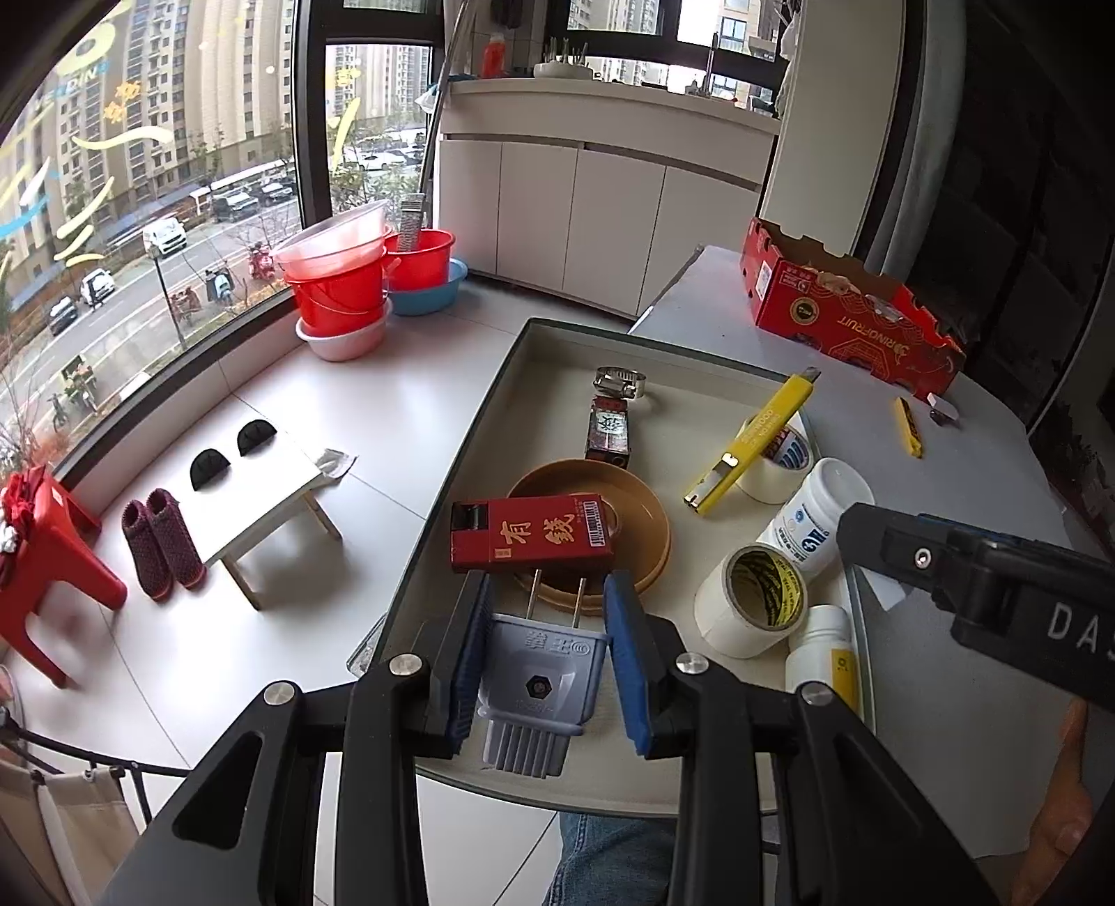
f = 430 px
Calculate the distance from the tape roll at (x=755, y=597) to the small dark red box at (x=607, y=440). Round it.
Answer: 12 cm
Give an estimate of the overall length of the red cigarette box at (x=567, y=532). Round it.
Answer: 7 cm
